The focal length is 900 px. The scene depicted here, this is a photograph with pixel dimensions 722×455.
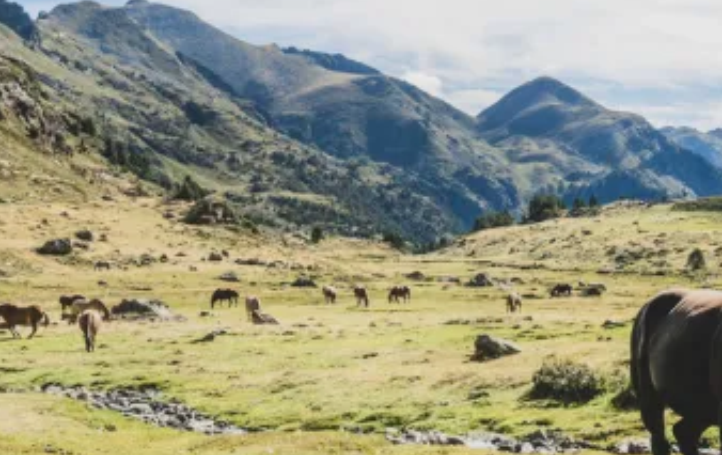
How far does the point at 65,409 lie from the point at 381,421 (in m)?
15.5

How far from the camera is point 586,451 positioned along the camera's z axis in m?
25.6

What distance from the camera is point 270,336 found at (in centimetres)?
6755

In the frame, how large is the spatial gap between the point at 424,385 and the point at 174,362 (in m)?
21.1

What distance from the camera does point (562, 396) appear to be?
114 ft

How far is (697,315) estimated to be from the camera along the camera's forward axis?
14.8 m

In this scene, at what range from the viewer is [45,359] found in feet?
196

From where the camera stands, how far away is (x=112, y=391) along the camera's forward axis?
48.8 meters

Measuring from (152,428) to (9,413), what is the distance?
700 centimetres

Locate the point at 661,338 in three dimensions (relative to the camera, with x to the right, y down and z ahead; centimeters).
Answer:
(539, 200, 1567)

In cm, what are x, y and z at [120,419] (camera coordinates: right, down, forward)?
(-1041, 853, 3997)

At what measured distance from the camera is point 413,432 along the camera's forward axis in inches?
1306

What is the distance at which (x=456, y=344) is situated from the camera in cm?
5665

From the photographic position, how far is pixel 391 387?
42.0 m

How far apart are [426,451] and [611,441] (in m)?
5.84

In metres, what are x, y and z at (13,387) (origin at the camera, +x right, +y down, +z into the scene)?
(-18.65, 8.88, 50.29)
